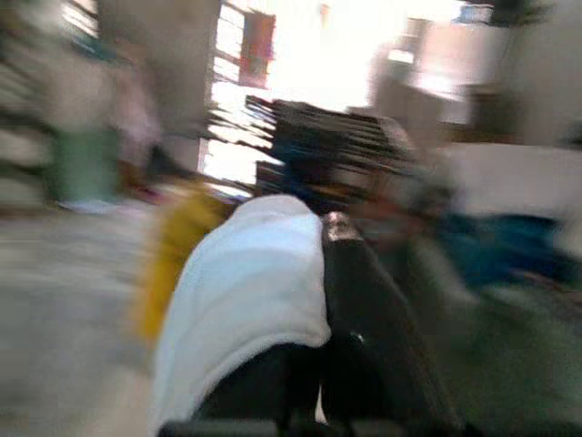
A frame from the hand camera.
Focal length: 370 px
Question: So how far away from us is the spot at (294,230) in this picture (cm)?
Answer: 7.4 centimetres

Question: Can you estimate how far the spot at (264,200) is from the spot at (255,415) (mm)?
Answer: 51 millimetres

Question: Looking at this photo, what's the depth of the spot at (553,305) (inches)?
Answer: 33.6 inches

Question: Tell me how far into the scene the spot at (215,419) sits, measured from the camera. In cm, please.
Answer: 6.6 centimetres

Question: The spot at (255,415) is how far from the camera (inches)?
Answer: 2.6 inches

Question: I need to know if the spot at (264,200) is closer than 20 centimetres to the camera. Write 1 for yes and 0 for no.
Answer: 1

